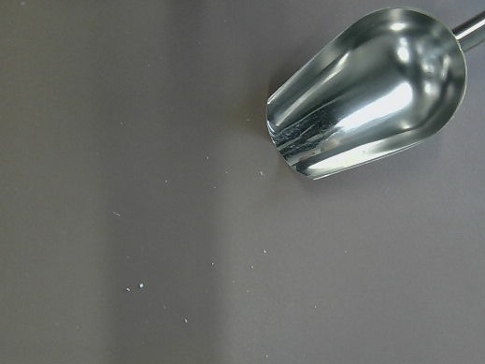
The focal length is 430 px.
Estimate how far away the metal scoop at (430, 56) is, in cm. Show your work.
Real size ~ 8.1 cm
Opposite edges: (392, 7), (462, 98)
Size in the image = sqrt((462 - 392)**2 + (98 - 7)**2) = 115 px
Distance from the camera = focal length * real size / size in the image = 430 * 8.1 / 115 = 30.3 cm
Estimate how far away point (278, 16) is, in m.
0.335
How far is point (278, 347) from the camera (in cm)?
35.3
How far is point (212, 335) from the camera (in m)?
0.350
